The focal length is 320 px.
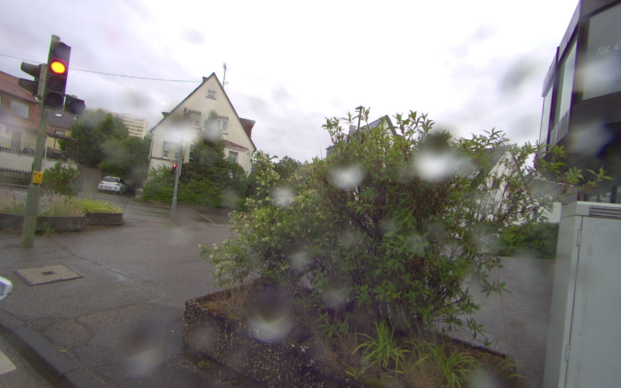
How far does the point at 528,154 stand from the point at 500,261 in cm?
68

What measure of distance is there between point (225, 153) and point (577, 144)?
23695 mm

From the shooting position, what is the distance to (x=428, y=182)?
2.02 metres

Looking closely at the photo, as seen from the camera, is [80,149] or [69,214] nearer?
[69,214]

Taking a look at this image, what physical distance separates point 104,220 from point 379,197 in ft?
27.8

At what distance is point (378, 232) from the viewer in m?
2.35

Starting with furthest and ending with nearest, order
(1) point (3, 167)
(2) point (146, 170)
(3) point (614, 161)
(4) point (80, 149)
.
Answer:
1. (4) point (80, 149)
2. (2) point (146, 170)
3. (1) point (3, 167)
4. (3) point (614, 161)

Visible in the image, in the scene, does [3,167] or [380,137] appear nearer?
[380,137]

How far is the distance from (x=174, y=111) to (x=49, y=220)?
2218cm

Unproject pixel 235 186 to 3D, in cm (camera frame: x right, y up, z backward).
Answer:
(-601, 122, -2530)

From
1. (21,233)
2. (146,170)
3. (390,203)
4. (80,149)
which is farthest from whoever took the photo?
(80,149)

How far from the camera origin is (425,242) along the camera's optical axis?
1896 mm

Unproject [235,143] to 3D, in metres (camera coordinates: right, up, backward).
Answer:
(-6.72, 4.97, -27.98)

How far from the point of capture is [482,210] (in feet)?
8.27

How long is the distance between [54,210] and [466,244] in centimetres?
806

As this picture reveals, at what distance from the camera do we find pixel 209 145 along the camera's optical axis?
83.7 ft

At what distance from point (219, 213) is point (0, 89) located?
21191mm

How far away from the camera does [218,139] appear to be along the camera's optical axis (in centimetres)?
2532

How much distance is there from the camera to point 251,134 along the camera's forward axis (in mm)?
29105

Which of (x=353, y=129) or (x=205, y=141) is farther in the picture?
(x=205, y=141)

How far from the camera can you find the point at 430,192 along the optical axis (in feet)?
6.69

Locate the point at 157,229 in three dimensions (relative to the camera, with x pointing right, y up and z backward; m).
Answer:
(-4.48, -0.73, -9.25)

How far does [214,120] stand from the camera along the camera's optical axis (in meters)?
25.2
